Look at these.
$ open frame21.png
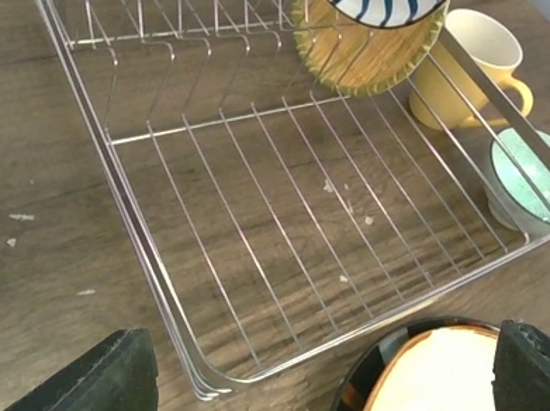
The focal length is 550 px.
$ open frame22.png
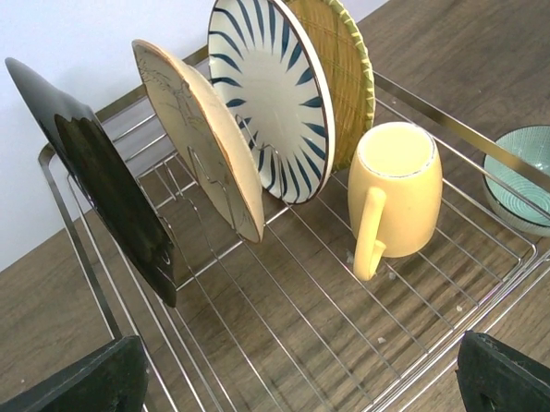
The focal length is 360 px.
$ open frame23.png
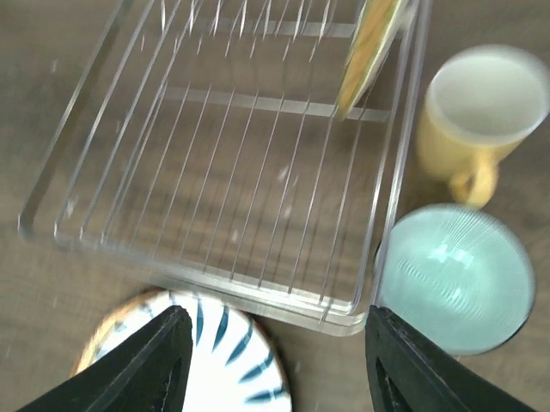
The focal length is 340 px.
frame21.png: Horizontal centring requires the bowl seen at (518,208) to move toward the left.
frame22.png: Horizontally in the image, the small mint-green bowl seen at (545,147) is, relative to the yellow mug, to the right.
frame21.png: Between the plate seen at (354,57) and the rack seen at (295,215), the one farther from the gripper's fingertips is the plate.
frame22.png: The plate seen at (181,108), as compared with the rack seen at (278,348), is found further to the left in the image.
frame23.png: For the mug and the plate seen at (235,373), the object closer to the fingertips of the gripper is the plate.
